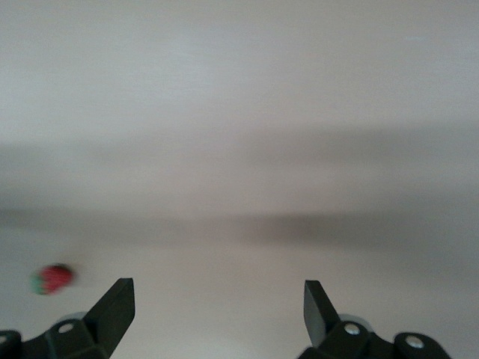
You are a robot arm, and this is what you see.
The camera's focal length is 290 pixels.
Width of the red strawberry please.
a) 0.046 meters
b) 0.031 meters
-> b)
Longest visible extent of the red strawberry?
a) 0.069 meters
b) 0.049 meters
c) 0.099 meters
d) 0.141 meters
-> b)
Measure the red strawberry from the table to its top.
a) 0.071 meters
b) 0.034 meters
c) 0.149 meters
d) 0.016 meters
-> d)
